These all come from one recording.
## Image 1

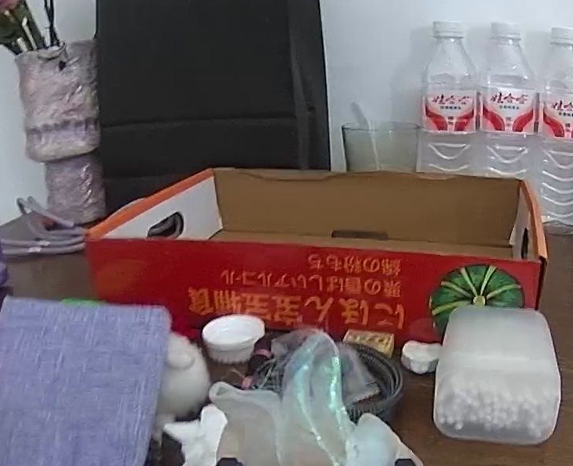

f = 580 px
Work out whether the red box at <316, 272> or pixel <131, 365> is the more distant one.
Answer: red box at <316, 272>
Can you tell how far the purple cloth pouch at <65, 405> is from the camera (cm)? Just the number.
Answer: 26.1
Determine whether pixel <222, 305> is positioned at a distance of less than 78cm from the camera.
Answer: yes
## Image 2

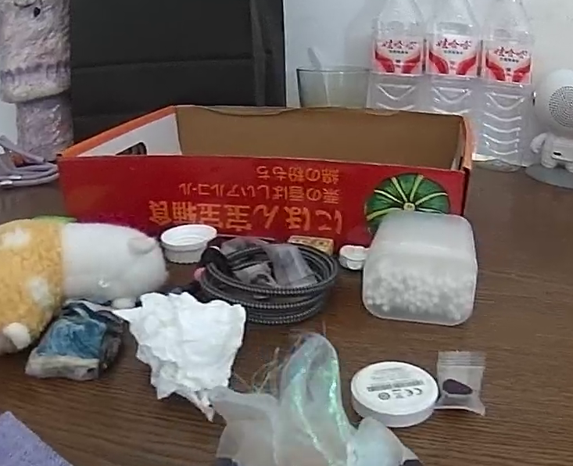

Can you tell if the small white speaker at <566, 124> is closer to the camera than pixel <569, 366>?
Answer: no
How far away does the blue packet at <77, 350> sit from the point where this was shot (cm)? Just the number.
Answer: 28.7
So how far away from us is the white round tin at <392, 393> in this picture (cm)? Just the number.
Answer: 25.3
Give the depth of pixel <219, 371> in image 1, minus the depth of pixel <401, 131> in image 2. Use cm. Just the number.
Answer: -23.3
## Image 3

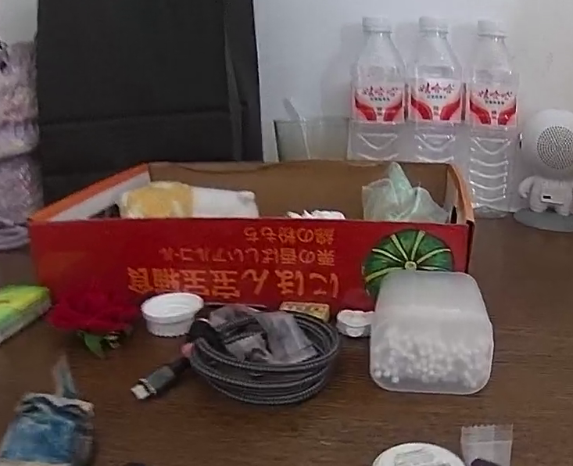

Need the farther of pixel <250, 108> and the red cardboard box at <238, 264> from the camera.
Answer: pixel <250, 108>
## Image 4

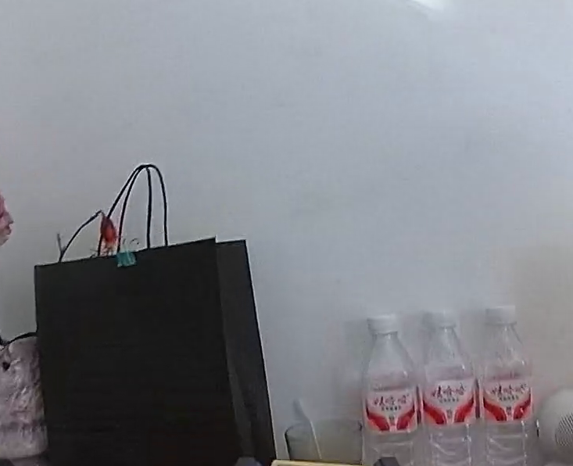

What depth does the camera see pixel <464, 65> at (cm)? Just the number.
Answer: 62.7
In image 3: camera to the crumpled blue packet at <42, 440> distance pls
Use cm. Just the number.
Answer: 24.1
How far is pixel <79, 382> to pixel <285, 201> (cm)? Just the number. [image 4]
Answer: 31.1
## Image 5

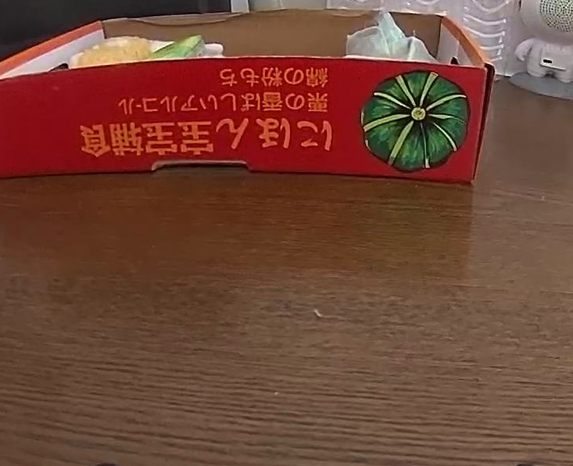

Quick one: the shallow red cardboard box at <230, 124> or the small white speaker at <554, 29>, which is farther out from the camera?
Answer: small white speaker
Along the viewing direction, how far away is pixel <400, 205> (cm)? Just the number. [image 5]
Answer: 30.0
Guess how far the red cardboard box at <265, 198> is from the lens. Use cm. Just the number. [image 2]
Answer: 41.9
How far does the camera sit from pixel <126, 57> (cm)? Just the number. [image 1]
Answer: 63.4
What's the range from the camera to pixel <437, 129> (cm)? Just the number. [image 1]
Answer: 59.4
